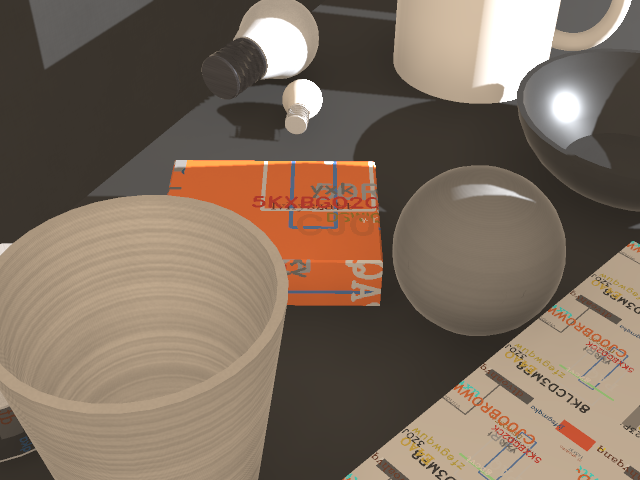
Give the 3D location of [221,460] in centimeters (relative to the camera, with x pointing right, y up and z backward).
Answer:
(-2.7, -6.0, -23.7)

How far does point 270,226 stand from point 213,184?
39mm

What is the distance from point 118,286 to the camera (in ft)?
0.909

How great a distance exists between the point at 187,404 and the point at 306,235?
0.159m

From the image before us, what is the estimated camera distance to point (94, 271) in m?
0.270

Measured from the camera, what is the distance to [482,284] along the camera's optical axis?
1.014 feet

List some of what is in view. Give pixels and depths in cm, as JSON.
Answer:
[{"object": "bulb", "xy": [263, 48], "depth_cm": 46.7}]

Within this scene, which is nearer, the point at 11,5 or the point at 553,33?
the point at 553,33

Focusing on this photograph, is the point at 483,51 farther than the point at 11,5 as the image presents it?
No

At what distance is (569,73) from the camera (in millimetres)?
454

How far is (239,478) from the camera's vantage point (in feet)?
0.835

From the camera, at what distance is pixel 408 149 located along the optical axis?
0.452m

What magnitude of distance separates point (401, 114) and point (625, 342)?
208mm

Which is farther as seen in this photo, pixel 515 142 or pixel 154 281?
pixel 515 142

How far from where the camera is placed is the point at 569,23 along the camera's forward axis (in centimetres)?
56.3

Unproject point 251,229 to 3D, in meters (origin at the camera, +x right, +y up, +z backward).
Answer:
(-0.020, 0.003, -0.254)

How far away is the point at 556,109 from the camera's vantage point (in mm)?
452

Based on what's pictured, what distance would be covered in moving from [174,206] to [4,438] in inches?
4.04
